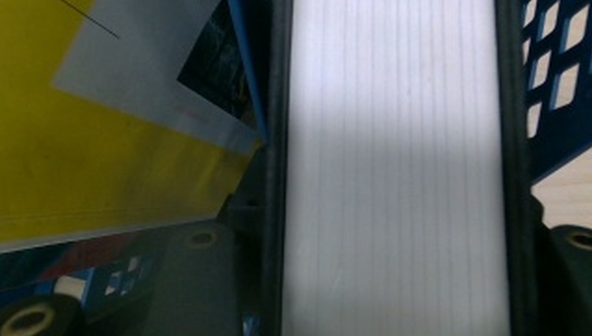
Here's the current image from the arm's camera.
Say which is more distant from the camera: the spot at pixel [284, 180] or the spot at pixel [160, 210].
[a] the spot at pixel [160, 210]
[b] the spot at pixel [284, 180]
a
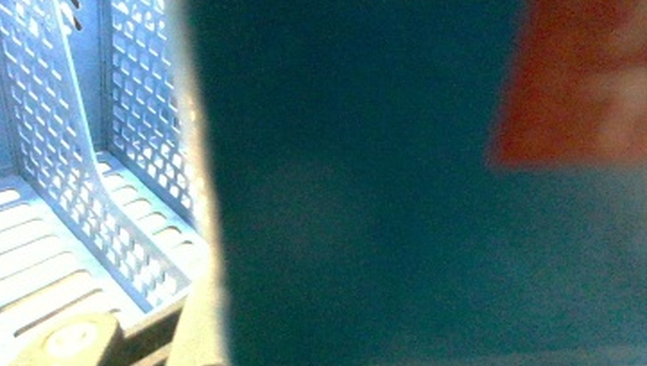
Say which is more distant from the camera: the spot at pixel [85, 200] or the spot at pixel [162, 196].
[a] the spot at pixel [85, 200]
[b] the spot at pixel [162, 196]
b
